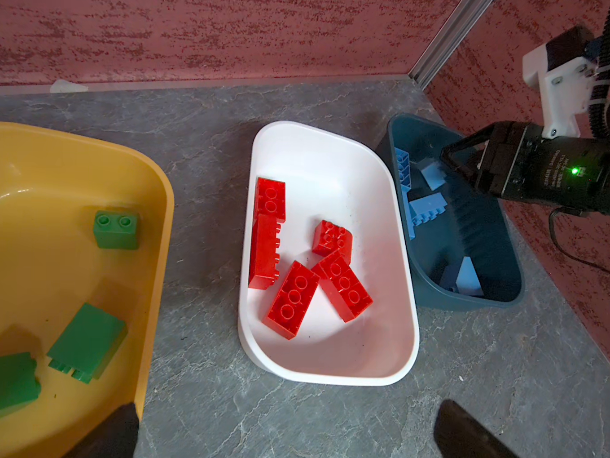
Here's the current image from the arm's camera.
> Seen from the camera, does reaching the blue lego at (458,280) from its right put the hand between the green brick at (85,348) and the blue lego at (458,280)?
no
> If I nudge the blue lego at (458,280) closer to the green brick at (85,348), which way does it travel in the photo, right or left?
left
> Suppose the lens is sharp at the distance of the blue lego at (458,280). Is the green brick at (85,348) blurry from being behind the focus or in front of the focus?
in front of the focus
